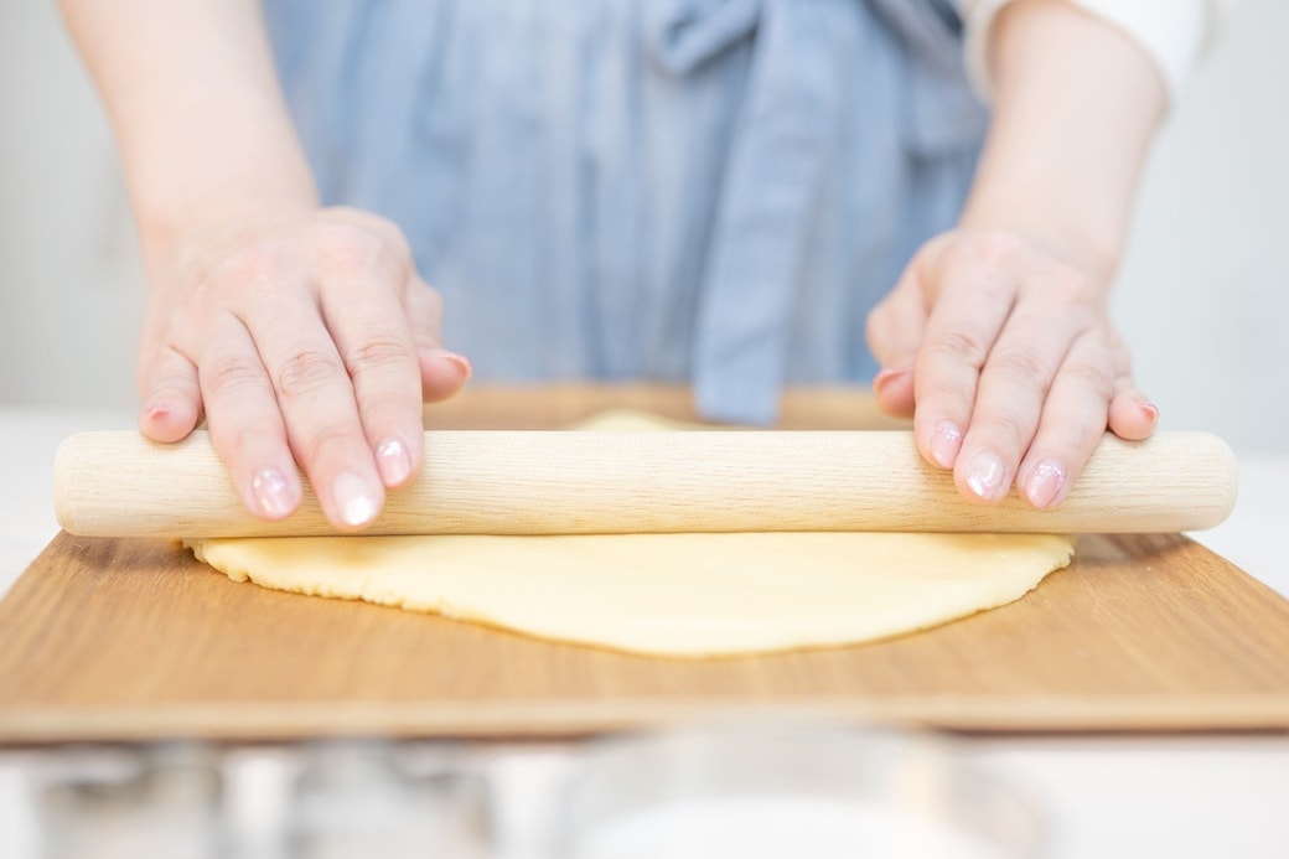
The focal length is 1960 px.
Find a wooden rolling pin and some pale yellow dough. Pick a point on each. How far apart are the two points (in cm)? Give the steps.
Wooden rolling pin: at (650, 485), depth ~ 55.6 cm
Pale yellow dough: at (659, 578), depth ~ 52.4 cm
Offset across the image ~ 2.4 cm
Depth offset = 55.6 - 52.4 = 3.2 cm
Distance = sqrt(offset across the image**2 + depth offset**2) = sqrt(2.4**2 + 3.2**2) = 4.0 cm
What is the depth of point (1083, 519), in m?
0.568
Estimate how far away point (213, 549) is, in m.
0.551
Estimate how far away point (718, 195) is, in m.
0.788
